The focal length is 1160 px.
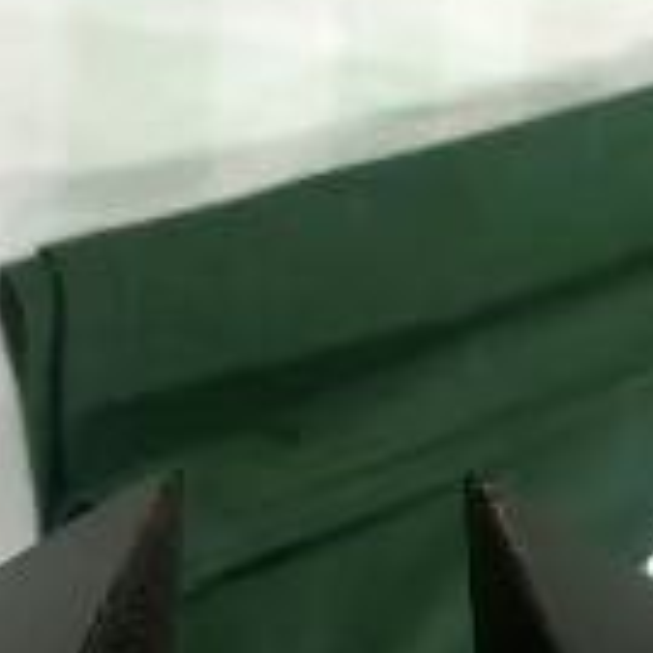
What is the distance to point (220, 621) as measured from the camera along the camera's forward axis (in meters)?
0.282

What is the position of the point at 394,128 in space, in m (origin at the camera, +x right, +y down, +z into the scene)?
(0.018, -0.052, 0.306)

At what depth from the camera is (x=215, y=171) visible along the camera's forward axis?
0.266 metres

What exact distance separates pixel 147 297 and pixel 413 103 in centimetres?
9.9

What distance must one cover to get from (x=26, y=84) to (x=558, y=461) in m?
0.207

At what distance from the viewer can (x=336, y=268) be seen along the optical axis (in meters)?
0.291

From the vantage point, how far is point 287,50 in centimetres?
27.7

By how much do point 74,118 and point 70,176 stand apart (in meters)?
0.012

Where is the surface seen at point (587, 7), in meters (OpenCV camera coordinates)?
(0.081, -0.099, 0.359)

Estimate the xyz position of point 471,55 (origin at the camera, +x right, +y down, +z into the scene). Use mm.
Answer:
(40, -75, 323)

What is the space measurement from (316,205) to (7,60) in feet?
0.283

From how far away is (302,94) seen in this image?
0.282 m

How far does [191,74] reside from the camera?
25.8cm

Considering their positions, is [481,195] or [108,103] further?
[481,195]

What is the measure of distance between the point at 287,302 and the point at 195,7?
72mm

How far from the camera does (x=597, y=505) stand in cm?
38.1

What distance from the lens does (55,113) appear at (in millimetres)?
236

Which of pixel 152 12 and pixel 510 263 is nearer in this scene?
pixel 152 12

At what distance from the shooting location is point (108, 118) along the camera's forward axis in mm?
245

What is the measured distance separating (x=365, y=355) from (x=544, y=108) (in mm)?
103

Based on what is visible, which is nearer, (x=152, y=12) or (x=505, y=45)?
(x=152, y=12)
